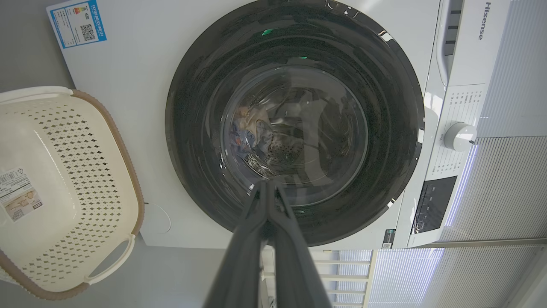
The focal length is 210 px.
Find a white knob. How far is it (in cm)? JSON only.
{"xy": [460, 136], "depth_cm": 35.2}
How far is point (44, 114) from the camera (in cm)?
32.2
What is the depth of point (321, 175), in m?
0.436
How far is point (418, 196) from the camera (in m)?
0.417
